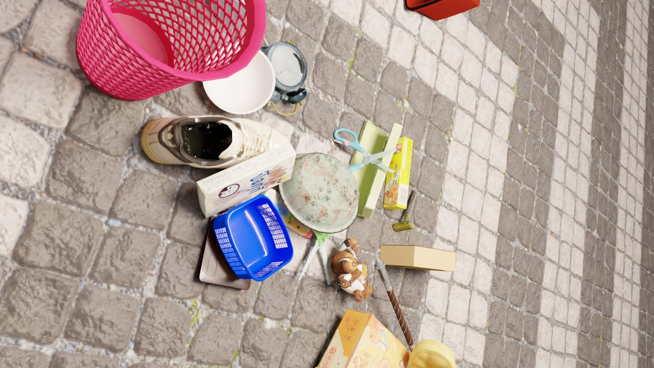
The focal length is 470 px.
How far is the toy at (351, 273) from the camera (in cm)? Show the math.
Edge pixels: (341, 244), (362, 301)
Real size across the line of sight ≈ 10.9 cm
Apparent size = √((362 - 341)² + (301 - 244)²) = 61 px
Depth = focal length · real size / apparent size = 470 · 10.9 / 61 = 84.0 cm
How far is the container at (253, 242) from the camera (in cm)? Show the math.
Edge pixels: (236, 206), (270, 276)
Real size across the line of sight ≈ 11.8 cm
Apparent size = √((270 - 236)² + (276 - 206)²) = 78 px
Depth = focal length · real size / apparent size = 470 · 11.8 / 78 = 71.1 cm
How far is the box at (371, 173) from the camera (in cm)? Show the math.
Edge pixels: (394, 123), (361, 217)
Real size across the line of sight ≈ 19.4 cm
Apparent size = √((394 - 361)² + (217 - 123)²) = 100 px
Depth = focal length · real size / apparent size = 470 · 19.4 / 100 = 91.2 cm
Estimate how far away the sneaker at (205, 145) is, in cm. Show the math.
Edge pixels: (140, 142), (287, 142)
Real size across the line of sight ≈ 21.7 cm
Apparent size = 287 - 140 = 147 px
Depth = focal length · real size / apparent size = 470 · 21.7 / 147 = 69.4 cm
